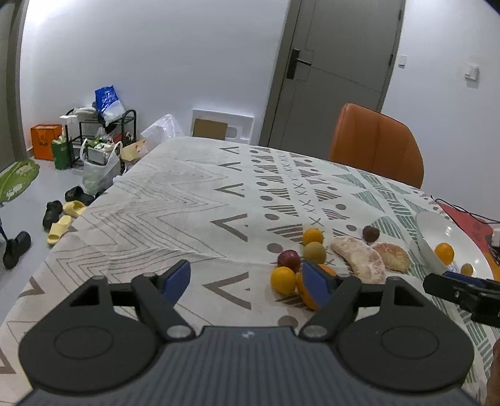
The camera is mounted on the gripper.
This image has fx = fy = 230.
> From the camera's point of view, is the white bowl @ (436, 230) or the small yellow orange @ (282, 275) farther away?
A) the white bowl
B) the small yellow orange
A) the white bowl
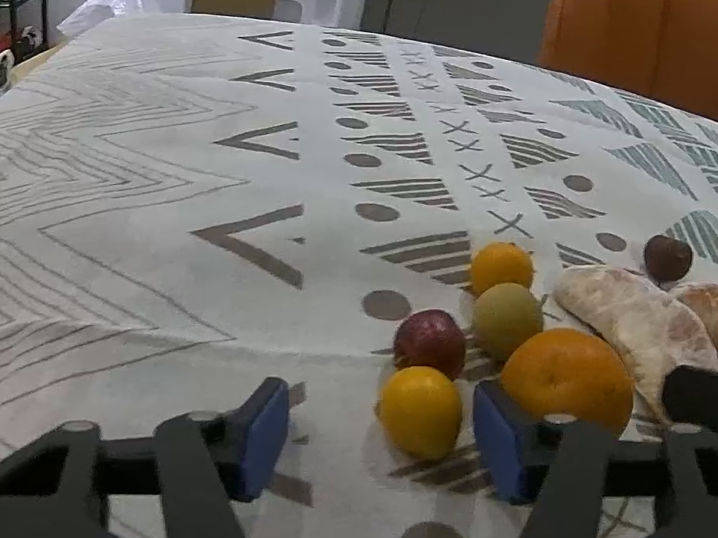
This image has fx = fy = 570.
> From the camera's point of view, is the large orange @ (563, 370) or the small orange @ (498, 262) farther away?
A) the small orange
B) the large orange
A) the small orange
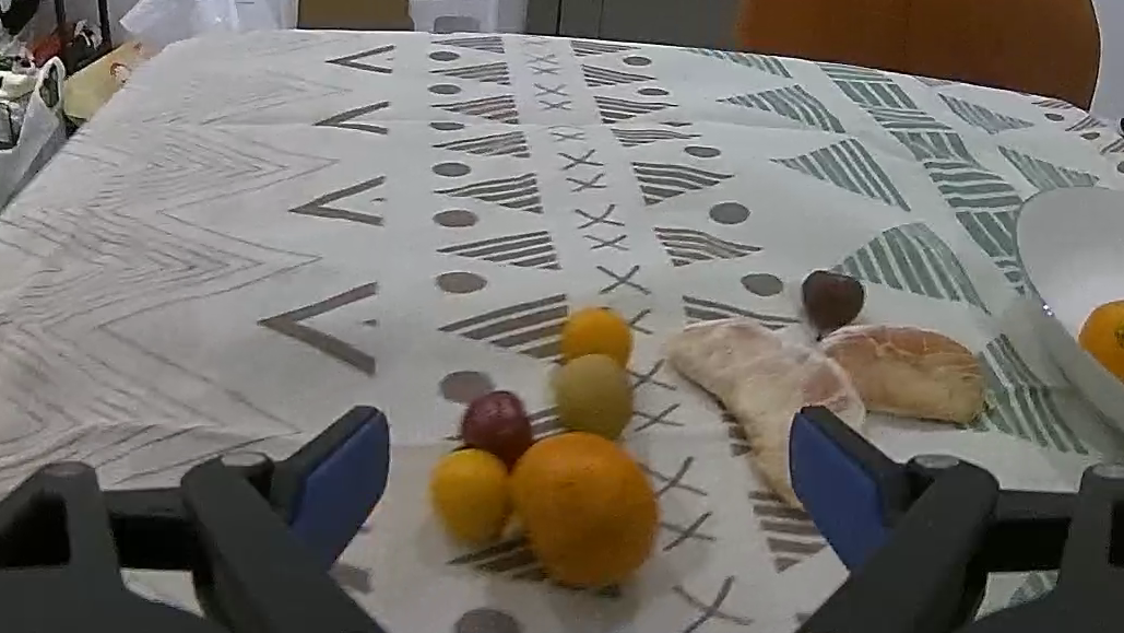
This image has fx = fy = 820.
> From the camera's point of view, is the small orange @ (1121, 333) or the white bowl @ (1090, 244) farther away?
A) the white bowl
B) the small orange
A) the white bowl
